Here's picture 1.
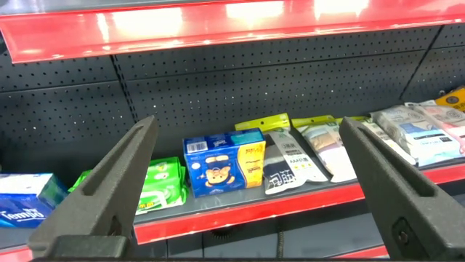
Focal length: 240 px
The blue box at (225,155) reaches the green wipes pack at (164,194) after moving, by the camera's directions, 12.4 cm to the left, 7.6 cm down and 0.3 cm forward.
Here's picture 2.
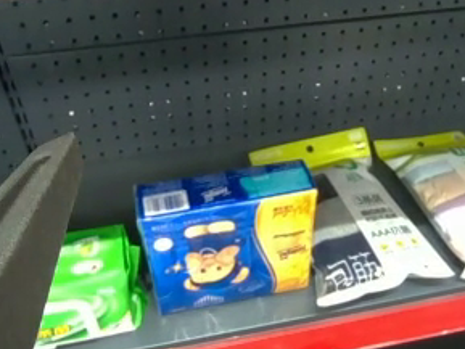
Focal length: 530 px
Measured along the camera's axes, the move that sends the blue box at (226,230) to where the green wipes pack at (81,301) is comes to 12.8 cm to the left, 6.1 cm down and 1.2 cm back.
